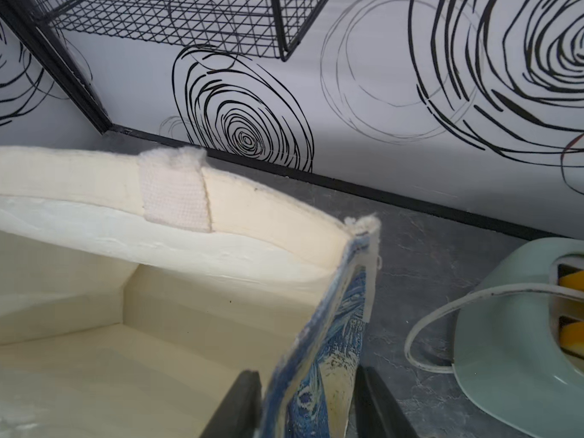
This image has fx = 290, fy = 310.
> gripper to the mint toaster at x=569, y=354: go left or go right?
Pretty sure it's right.
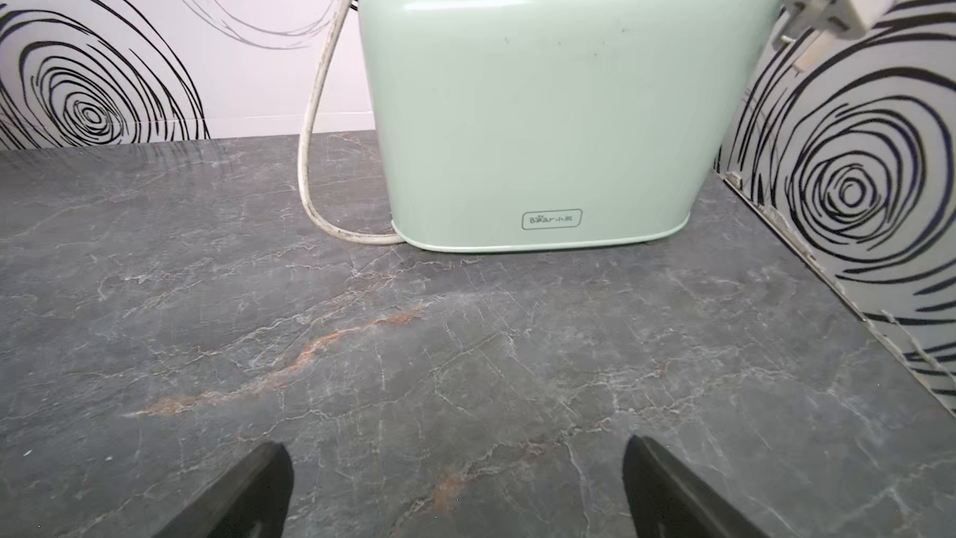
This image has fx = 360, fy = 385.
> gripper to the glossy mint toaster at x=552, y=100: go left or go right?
Pretty sure it's right.
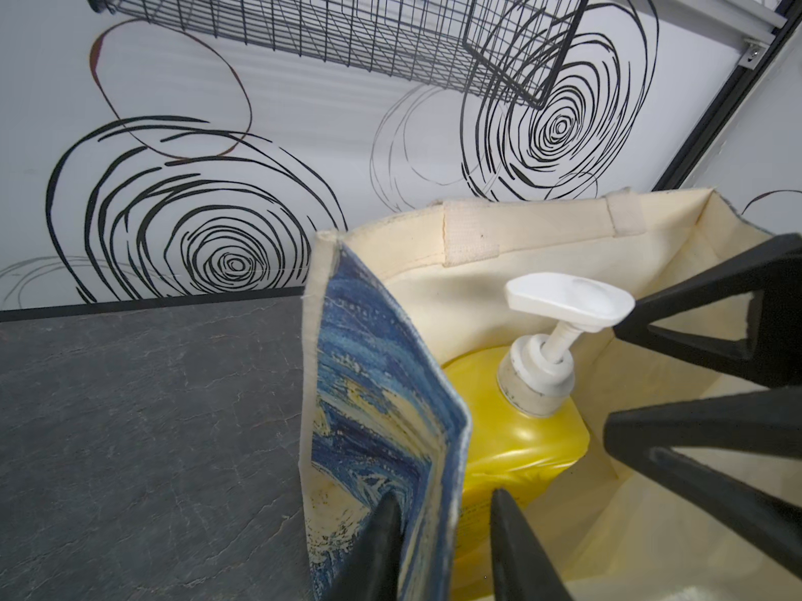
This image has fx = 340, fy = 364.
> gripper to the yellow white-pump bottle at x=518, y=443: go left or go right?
Pretty sure it's right.
